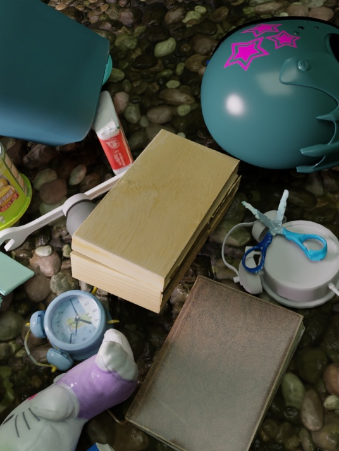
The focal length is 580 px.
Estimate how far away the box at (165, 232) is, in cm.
74.9
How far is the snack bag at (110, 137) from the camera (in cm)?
85.5
